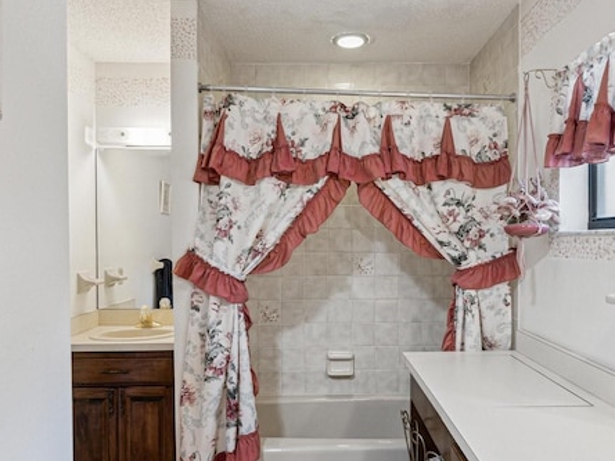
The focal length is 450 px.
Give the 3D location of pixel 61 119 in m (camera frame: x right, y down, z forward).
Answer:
(-0.59, -0.27, 1.15)

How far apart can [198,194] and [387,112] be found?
100 cm

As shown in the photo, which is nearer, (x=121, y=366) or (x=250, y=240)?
(x=250, y=240)

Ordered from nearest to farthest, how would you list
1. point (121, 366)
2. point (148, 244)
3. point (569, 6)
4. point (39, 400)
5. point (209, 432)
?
1. point (39, 400)
2. point (569, 6)
3. point (209, 432)
4. point (121, 366)
5. point (148, 244)

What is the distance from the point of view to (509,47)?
7.51ft

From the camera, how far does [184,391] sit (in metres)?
2.18

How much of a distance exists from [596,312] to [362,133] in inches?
48.9

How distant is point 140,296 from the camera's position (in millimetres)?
3072

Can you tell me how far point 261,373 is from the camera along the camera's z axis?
292 centimetres

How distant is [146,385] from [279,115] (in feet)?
5.38

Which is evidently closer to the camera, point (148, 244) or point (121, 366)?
point (121, 366)

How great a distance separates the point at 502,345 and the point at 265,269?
1.23 meters

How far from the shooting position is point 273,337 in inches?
116

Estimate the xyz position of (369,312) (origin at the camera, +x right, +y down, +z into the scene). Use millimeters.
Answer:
(412, 544, 2930)

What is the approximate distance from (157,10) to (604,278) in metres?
2.39

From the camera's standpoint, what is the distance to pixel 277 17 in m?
2.39

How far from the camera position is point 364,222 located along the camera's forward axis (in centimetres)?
296

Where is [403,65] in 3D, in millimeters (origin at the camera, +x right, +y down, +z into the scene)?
(631, -1065, 2940)

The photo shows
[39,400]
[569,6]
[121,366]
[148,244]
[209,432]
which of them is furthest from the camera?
[148,244]

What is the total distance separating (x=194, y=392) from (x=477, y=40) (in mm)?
2437

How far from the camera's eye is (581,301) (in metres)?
1.60

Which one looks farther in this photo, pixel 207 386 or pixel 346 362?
pixel 346 362

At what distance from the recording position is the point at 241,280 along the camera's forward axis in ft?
7.12
